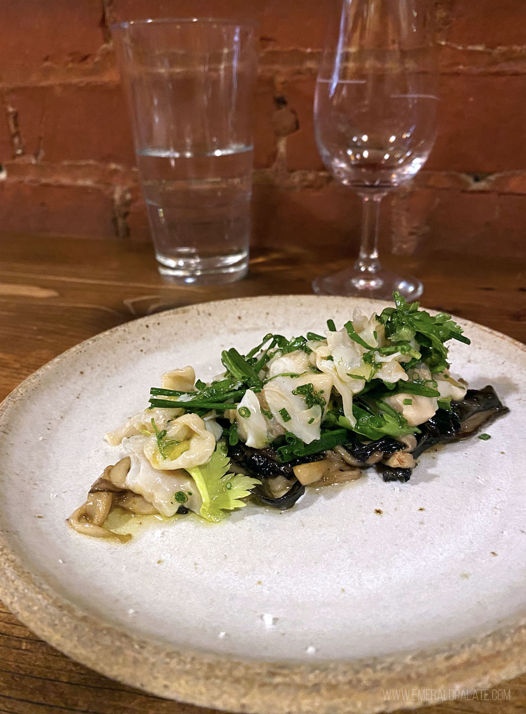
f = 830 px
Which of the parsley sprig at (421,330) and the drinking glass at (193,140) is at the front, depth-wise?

parsley sprig

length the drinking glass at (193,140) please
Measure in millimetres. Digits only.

148

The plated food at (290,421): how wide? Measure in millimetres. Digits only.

60

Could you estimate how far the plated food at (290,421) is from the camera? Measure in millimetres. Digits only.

311

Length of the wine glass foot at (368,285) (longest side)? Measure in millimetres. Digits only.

63

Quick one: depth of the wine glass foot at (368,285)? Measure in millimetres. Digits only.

478

